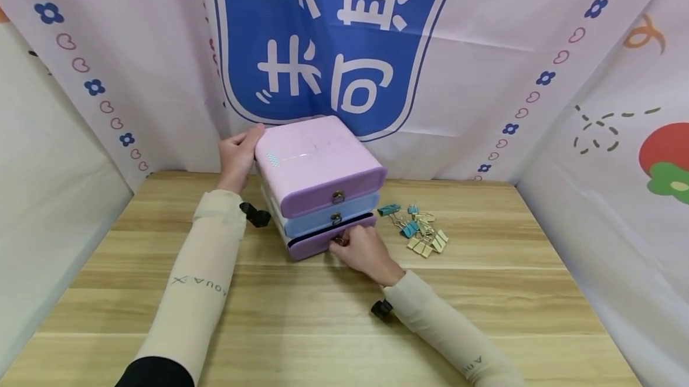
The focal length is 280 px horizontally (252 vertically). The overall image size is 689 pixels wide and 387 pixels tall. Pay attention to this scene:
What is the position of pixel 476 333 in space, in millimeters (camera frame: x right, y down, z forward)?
(194, 229, 418)

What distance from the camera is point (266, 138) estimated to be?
518mm

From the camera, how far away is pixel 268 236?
0.628 metres

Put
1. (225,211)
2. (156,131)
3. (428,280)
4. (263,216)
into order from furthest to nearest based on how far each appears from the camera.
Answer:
(156,131)
(428,280)
(263,216)
(225,211)

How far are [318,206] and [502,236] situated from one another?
1.554 ft

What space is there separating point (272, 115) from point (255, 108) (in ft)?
0.120

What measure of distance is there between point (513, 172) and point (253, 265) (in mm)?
732

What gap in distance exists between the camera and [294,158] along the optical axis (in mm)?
480

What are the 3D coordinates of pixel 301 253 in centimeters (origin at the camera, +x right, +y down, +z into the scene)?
(-8.7, 13.7, 57.8)

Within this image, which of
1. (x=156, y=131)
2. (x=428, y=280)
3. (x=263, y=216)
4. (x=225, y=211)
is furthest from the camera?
(x=156, y=131)

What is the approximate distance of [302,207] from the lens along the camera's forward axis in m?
0.468

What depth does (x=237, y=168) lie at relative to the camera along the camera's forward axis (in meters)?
0.484

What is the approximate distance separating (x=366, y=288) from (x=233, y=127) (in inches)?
19.06

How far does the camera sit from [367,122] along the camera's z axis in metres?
0.624

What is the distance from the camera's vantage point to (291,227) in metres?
0.499

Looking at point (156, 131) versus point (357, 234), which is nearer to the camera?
point (357, 234)

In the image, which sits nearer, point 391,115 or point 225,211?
point 225,211

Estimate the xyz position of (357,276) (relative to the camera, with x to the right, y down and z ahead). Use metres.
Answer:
(0.027, 0.187, 0.575)

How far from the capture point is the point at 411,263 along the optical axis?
0.603 meters

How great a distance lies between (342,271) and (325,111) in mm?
383

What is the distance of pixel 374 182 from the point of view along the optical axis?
0.512m

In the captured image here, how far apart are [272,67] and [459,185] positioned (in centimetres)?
59.1

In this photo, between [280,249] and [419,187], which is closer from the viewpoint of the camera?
[280,249]
